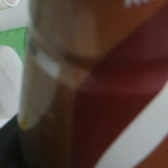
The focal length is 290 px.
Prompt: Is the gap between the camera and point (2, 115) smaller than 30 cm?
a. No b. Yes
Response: b

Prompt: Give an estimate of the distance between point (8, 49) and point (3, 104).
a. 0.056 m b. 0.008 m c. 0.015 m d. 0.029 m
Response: d

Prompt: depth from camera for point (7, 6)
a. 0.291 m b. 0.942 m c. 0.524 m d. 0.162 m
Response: a

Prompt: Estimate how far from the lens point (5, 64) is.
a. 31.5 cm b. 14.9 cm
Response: b

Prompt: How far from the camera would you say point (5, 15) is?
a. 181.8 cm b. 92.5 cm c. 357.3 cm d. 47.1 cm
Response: d

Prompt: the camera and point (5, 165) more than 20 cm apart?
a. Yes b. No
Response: b

